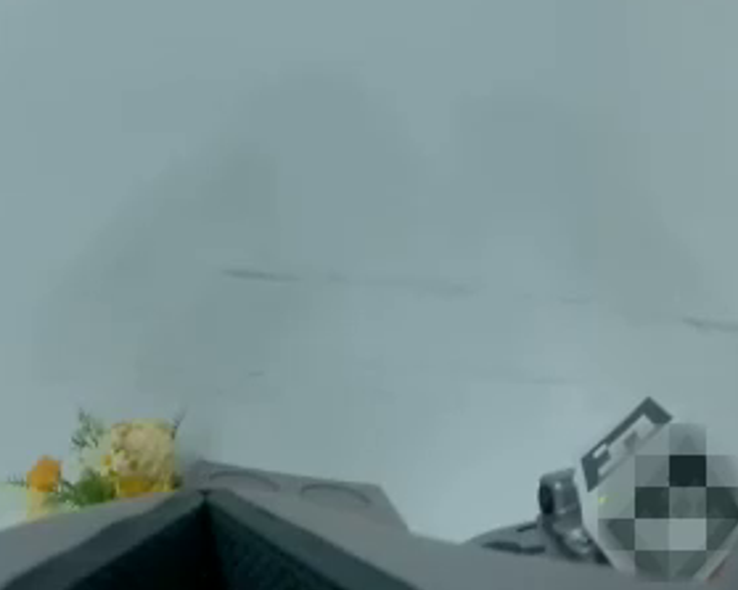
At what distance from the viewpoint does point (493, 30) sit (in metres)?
0.636

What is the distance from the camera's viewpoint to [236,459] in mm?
461

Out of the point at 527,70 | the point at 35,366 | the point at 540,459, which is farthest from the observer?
the point at 527,70

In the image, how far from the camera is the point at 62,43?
1.597 ft

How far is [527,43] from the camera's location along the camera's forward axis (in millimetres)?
645

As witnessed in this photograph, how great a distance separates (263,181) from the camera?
0.520m

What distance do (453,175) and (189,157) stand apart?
0.369m

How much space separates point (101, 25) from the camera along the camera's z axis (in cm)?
50.6

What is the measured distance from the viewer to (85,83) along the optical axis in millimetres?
486

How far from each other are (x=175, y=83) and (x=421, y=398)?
570 mm

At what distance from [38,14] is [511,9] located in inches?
34.17

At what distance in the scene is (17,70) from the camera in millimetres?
462

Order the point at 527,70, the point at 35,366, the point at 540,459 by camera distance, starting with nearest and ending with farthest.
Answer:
the point at 35,366 → the point at 540,459 → the point at 527,70

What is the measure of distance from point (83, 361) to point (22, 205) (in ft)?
0.904

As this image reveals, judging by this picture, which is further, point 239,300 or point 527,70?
point 527,70

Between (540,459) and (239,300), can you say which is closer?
(239,300)

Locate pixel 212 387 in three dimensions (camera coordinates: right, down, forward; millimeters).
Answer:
(-189, 119, 467)

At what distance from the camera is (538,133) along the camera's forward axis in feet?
2.021

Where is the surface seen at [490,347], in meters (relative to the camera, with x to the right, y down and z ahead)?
(0.159, 0.067, 0.550)

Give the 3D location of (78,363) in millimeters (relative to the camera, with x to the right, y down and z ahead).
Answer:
(-379, 97, 429)

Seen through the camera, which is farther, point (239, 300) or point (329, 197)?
point (329, 197)

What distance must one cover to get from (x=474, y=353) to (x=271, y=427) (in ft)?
0.905

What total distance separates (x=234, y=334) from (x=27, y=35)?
2.279 ft
